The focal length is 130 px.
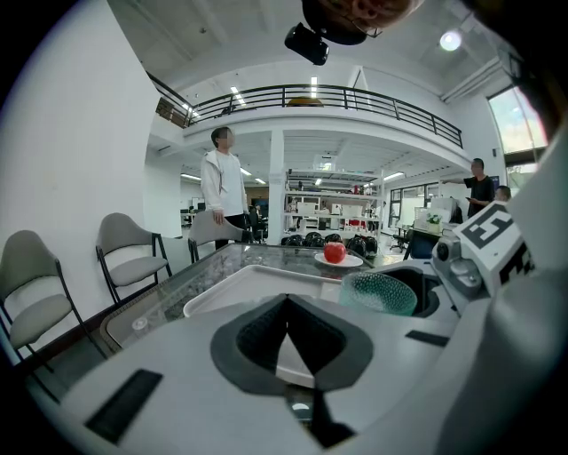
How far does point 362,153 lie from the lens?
314.5 centimetres

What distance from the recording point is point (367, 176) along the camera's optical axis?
2189 mm

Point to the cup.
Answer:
(378, 292)

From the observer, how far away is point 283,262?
481 millimetres

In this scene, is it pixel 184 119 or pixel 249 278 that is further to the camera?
pixel 184 119

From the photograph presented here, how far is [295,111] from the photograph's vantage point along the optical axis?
1.987m

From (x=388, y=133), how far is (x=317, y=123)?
1.426m

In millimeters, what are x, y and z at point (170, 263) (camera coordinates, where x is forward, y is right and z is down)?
(1784, -1881, 609)

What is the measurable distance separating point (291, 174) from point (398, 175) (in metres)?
3.853

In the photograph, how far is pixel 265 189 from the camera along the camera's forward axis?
540.6 cm

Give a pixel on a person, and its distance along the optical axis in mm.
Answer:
[223, 187], 1232 mm

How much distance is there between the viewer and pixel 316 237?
206.6 cm

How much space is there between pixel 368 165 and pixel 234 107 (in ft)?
14.392

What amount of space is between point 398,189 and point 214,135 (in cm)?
726.9

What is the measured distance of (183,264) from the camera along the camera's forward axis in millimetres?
1855

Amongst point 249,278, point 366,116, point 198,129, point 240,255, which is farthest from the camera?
point 198,129

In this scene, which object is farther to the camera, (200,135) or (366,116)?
(200,135)

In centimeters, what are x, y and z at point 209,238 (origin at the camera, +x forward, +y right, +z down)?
(104.1, -62.9, 10.0)

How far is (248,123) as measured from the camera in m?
2.199

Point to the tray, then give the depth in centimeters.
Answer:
[257,275], 33.6 centimeters
